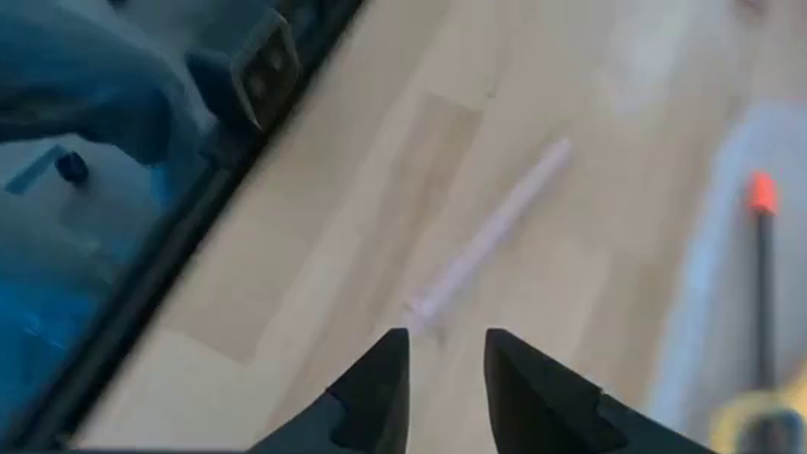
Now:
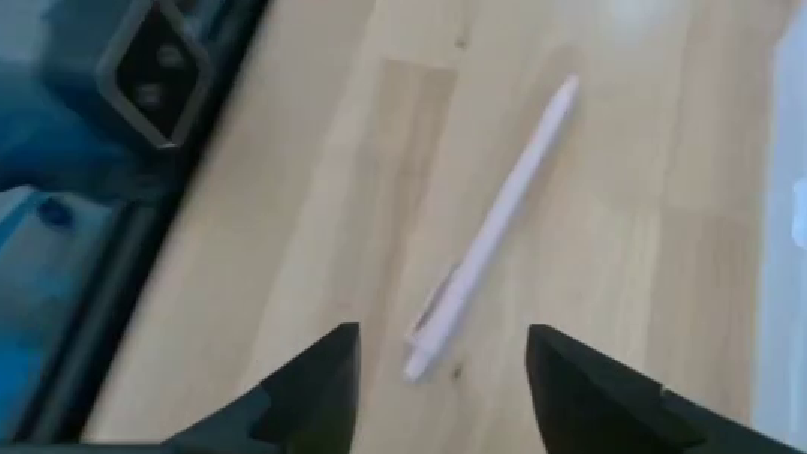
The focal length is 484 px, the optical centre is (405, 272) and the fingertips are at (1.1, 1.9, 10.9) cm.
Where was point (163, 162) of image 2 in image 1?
[246, 138]
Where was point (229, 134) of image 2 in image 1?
[296, 128]
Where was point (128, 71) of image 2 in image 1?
[247, 67]
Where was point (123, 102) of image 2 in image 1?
[238, 89]
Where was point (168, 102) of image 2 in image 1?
[264, 95]
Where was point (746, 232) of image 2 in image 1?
[667, 280]
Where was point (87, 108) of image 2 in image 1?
[206, 87]
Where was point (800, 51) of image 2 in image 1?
[733, 155]
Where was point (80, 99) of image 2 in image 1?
[204, 80]
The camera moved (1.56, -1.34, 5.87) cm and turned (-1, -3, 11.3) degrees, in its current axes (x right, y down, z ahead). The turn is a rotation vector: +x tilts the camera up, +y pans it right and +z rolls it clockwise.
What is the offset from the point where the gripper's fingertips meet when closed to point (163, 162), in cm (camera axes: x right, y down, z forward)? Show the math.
Same point in image 1: (246, 138)
Lens distortion: small
Without the rotation = (246, 138) rotated by (1, 3, -11.3) degrees = (249, 162)
Disparity in x = 249 − 163 = 86 px
Pixels from centre = 249 − 405 = -156 px
Depth = (focal length × move right − pixels from centre × move ahead) ÷ disparity = (484 × 1.56 − (-156) × 5.87) ÷ 86 = (755.04 − (-915.72)) ÷ 86 = 1670.76 ÷ 86 = 19.4 cm
Right of the camera = (x − centre x) × depth ÷ focal length = (163 − 405) × 19.4 ÷ 484 = -9.7 cm
Down from the camera = (y − centre y) × depth ÷ focal length = (162 − 272) × 19.4 ÷ 484 = -4.4 cm
From the fingertips = (right, down, depth) − fingertips = (-9.7, -4.4, 19.4) − (1.1, 1.9, 10.9) = (-10.8, -6.3, 8.5) cm
Between the fingers? no
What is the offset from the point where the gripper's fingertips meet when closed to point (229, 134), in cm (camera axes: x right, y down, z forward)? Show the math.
Same point in image 1: (296, 128)
Lens distortion: small
Without the rotation = (296, 128) rotated by (1, 3, -11.3) degrees = (295, 142)
Disparity in x = 295 − 229 = 66 px
Pixels from centre = 295 − 405 = -110 px
Depth = (focal length × move right − pixels from centre × move ahead) ÷ disparity = (484 × 1.56 − (-110) × 5.87) ÷ 66 = (755.04 − (-645.7)) ÷ 66 = 1400.74 ÷ 66 = 21.2 cm
Right of the camera = (x − centre x) × depth ÷ focal length = (229 − 405) × 21.2 ÷ 484 = -7.7 cm
Down from the camera = (y − centre y) × depth ÷ focal length = (134 − 272) × 21.2 ÷ 484 = -6.0 cm
From the fingertips = (right, down, depth) − fingertips = (-7.7, -6.0, 21.2) − (1.1, 1.9, 10.9) = (-8.8, -7.9, 10.3) cm
Between the fingers? no
